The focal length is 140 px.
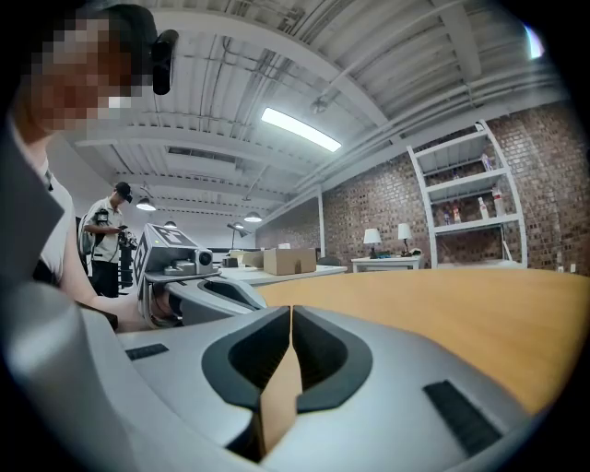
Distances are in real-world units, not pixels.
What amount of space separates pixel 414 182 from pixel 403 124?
0.839 m

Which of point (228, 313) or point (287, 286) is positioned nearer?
point (228, 313)

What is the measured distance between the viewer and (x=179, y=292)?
97mm

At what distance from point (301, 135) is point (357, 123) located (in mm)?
1142

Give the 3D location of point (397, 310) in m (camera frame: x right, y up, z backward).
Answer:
(0.204, -0.145, -0.212)

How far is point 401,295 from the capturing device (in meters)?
0.282

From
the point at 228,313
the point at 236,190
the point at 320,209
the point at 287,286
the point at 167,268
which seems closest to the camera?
the point at 228,313

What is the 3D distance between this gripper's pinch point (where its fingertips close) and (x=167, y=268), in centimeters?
12.8

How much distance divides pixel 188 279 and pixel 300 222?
3.758 m

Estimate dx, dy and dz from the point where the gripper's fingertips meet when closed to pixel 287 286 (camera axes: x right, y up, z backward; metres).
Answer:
(-0.013, -0.133, -0.383)

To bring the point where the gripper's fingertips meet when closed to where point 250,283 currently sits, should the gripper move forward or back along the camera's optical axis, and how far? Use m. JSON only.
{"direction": "forward", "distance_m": 0.435}

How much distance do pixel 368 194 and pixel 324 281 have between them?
2.246 m

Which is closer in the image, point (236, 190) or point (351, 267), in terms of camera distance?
point (351, 267)

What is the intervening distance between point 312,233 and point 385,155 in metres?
2.269

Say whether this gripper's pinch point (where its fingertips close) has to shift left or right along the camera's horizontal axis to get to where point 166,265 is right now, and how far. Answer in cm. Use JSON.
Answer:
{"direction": "left", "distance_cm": 13.4}

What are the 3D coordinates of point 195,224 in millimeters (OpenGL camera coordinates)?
(-3681, 417, -4667)

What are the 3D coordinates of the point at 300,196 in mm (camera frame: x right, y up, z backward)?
(229, 1062, -3732)

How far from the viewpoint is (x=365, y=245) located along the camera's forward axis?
223.1 centimetres

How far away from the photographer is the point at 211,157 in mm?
2401

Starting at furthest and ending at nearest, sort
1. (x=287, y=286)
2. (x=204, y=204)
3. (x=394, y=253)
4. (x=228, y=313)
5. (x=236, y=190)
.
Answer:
(x=204, y=204) → (x=236, y=190) → (x=394, y=253) → (x=287, y=286) → (x=228, y=313)

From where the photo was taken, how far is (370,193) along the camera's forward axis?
2174 millimetres

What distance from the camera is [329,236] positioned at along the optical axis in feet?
9.772

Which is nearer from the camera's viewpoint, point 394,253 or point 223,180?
point 394,253

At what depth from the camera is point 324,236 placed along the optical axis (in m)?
3.074

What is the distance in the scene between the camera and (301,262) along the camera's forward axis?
71.0cm

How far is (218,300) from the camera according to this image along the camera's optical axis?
0.103m

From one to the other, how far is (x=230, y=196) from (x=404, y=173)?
15.771 ft
